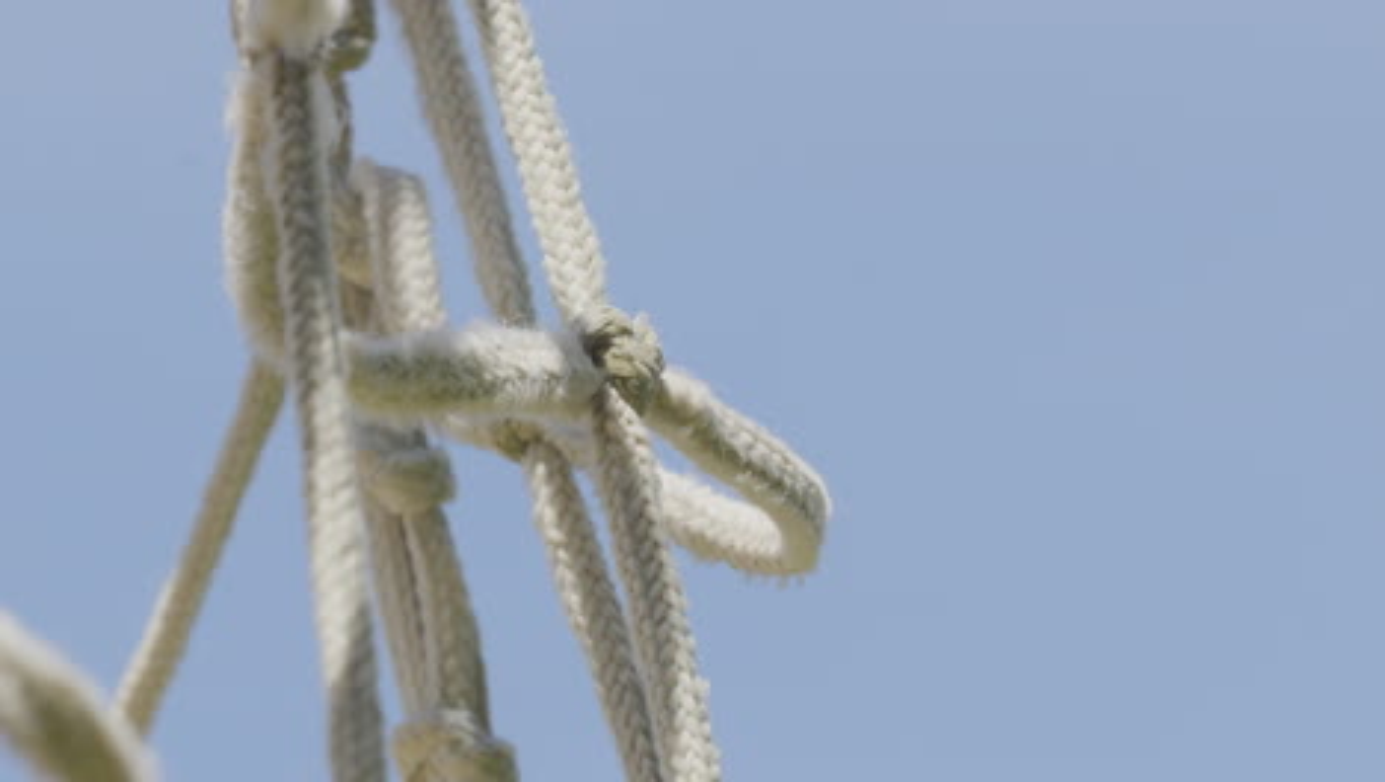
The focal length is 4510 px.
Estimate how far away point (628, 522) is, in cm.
97.0
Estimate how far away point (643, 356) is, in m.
0.98
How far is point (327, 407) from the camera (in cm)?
84.1
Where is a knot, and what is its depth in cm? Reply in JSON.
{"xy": [625, 353], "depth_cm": 98.1}
